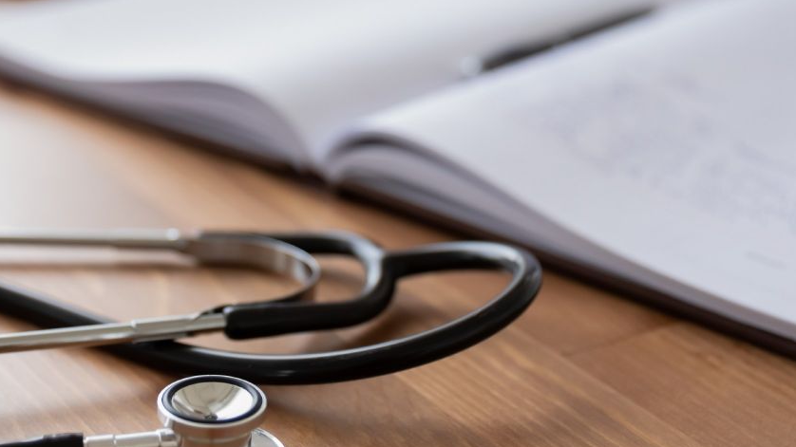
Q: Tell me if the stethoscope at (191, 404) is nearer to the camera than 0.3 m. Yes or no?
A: No.
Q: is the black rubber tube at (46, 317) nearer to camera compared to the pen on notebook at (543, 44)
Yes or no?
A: Yes.
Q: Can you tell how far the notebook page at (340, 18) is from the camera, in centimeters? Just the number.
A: 82.5
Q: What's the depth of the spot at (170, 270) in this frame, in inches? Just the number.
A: 26.1
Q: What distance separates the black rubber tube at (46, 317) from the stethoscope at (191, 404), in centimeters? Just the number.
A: 8.2
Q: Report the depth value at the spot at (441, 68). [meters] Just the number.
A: 0.787
